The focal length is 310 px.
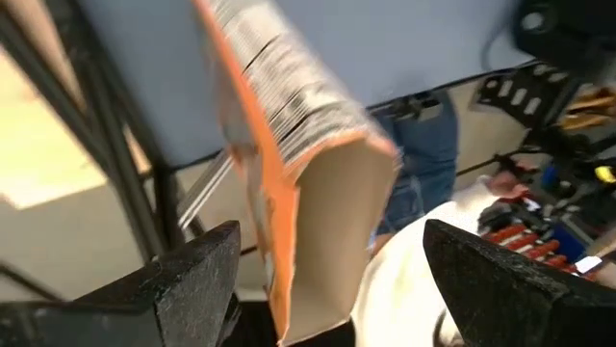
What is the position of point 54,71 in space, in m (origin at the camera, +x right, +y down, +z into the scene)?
(-0.252, -0.103, 0.302)

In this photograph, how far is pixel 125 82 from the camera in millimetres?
327

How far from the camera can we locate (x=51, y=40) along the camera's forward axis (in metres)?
0.28

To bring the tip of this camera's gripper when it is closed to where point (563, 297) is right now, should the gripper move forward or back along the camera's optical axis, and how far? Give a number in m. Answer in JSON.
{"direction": "back", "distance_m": 0.054}

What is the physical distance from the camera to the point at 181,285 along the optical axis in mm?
61

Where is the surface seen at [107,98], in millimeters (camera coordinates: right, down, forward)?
(-198, -76, 300)

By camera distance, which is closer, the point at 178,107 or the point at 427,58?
the point at 178,107

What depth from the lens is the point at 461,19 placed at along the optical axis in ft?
1.55

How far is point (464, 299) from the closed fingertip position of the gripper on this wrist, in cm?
4.3

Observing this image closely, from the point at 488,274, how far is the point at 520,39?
563 mm

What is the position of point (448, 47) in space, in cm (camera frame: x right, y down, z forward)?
(22.3, -20.8, 50.0)

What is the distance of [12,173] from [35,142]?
5.7cm

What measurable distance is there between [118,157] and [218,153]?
0.17 m

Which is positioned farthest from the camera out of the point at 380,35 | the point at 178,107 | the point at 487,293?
the point at 380,35

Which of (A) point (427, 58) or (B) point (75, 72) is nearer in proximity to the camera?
(B) point (75, 72)

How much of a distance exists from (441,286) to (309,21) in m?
0.36

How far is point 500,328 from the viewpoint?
0.231 ft

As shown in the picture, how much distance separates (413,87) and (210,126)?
0.34 metres

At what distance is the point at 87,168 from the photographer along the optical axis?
367mm

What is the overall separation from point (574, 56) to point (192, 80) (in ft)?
1.67

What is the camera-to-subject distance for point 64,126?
323 millimetres

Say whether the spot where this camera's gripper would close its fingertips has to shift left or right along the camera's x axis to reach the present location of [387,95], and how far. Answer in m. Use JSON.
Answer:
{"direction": "right", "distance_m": 0.118}

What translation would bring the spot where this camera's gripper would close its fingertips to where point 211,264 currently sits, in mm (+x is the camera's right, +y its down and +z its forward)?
(-34, 2, -35)

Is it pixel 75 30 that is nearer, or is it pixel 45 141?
pixel 75 30

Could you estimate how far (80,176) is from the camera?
373mm

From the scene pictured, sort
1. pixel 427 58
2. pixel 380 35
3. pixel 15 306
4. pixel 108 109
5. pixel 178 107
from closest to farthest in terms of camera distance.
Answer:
pixel 15 306 < pixel 108 109 < pixel 178 107 < pixel 380 35 < pixel 427 58

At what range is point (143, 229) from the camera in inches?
11.51
